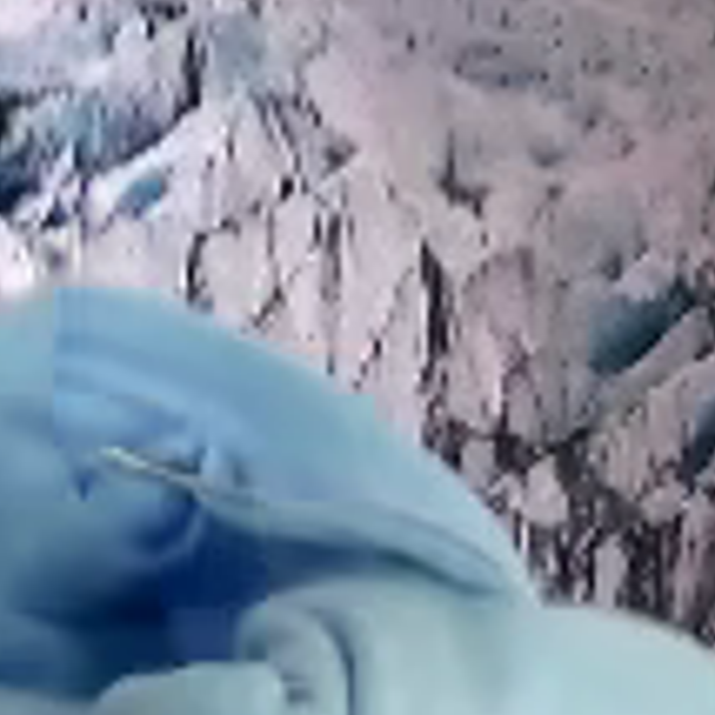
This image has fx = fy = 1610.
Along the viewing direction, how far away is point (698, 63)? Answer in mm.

532 mm

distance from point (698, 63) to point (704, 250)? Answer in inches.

2.3 in

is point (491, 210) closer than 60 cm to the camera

Yes

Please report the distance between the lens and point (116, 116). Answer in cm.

38.3 cm

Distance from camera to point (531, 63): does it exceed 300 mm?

Yes

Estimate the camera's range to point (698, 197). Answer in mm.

525 mm

